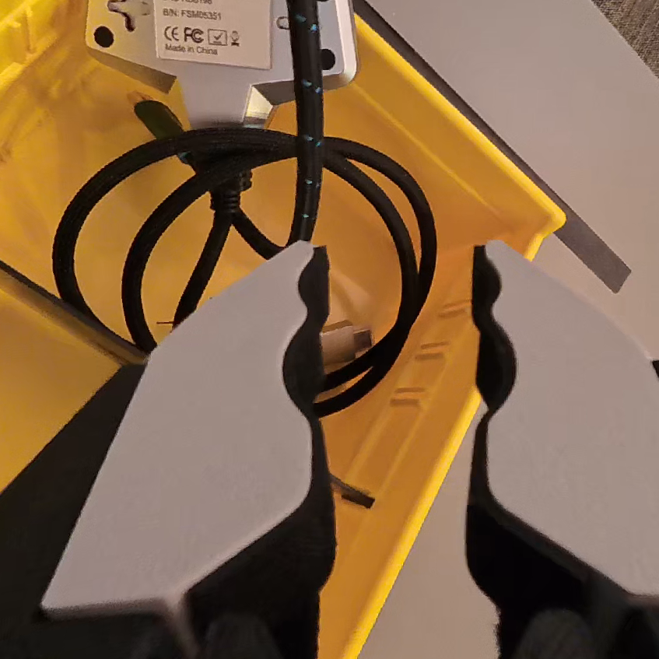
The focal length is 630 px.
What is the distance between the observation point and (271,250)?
0.245m

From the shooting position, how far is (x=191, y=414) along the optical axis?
89 mm

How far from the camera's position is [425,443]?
239mm

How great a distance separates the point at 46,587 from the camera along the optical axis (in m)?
0.071

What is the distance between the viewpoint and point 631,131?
1.389 feet

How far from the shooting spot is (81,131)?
0.292 m

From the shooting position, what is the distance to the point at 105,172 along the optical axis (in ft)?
0.743

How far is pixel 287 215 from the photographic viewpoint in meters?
0.321
